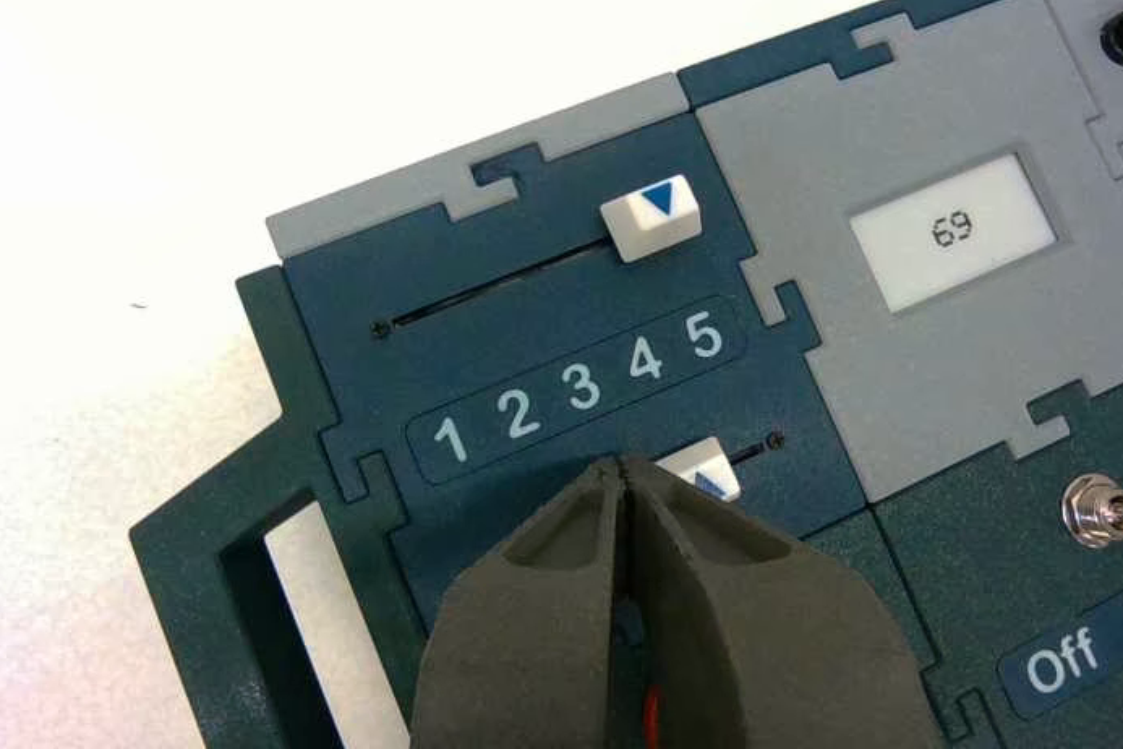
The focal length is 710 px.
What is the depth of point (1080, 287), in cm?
16.9
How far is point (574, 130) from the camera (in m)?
0.160
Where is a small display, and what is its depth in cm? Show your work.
Position in the image: (965, 226)
Edges: (933, 185), (974, 278)
Apparent size = √((974 − 933)² + (278 − 185)²) = 102 px
Actual size ≈ 2.5 cm
Distance = focal length × actual size ÷ apparent size = 710 × 2.5 ÷ 102 = 17.4 cm
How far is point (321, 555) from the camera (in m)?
0.224
